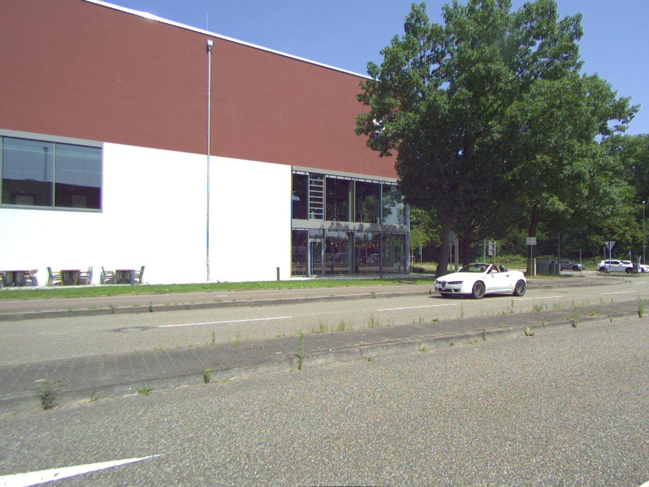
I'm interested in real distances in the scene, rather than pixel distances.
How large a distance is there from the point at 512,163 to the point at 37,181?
3442 cm

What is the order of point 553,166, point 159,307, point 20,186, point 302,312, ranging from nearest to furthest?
point 302,312
point 159,307
point 553,166
point 20,186

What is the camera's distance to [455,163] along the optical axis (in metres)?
22.0

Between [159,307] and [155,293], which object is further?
[155,293]

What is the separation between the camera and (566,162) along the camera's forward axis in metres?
21.3

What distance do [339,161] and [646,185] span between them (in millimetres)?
78701

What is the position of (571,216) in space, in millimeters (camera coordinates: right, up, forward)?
(22111, 2371, 34509)

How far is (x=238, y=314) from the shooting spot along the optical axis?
34.0 feet

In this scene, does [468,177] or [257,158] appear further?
[257,158]

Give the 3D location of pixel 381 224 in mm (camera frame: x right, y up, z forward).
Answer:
(4350, 1407, 30088)

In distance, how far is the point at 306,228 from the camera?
27.4 metres

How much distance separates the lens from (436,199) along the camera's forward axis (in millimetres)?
23353

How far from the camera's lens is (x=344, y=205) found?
33.9 m

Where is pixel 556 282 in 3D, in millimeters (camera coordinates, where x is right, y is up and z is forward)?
(13145, -2117, 21912)

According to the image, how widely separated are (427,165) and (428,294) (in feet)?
28.2

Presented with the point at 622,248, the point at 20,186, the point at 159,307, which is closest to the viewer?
the point at 159,307

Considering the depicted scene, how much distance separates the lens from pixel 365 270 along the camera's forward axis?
29.5 m

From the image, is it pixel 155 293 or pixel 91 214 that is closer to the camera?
pixel 155 293

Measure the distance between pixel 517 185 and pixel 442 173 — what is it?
176 inches

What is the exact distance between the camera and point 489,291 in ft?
50.3

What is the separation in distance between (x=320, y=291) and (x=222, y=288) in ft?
12.6

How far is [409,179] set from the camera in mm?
23897

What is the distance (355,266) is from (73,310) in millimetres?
25707
